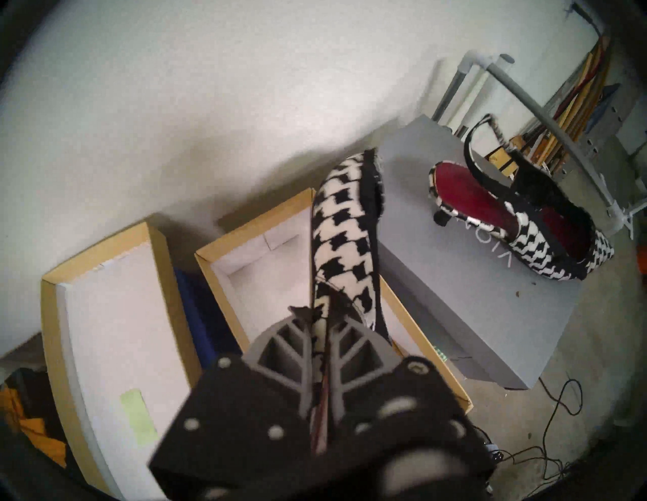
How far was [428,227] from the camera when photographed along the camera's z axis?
0.784ft

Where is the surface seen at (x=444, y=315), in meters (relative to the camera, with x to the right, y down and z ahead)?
(0.116, 0.063, 0.224)

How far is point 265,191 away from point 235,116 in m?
0.13

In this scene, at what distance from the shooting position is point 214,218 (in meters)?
0.32

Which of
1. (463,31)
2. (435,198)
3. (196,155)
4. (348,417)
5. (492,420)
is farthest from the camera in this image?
(492,420)

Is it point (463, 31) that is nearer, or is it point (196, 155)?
point (196, 155)

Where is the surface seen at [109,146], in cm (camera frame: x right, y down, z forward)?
(-15.9, -7.7, 15.6)

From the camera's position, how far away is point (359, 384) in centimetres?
7.3

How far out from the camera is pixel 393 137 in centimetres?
28.2

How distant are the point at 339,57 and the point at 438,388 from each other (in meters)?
0.27

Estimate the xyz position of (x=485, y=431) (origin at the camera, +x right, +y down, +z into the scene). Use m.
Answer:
(0.823, 0.917, 1.022)

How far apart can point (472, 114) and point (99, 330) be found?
65.6 centimetres

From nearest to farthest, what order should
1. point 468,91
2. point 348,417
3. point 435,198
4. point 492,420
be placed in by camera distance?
point 348,417 → point 435,198 → point 468,91 → point 492,420

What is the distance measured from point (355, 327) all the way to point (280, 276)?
0.24 m

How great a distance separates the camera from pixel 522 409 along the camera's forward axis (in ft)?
3.50

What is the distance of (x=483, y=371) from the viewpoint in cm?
23.2

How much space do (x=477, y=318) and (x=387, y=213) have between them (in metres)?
0.13

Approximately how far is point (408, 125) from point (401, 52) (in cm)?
8.4

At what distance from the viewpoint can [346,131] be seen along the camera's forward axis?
32.6 centimetres

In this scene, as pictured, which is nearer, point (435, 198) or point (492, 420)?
point (435, 198)

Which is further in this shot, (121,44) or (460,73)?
(460,73)

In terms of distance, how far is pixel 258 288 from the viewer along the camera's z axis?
324mm

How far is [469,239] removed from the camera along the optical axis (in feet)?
0.77
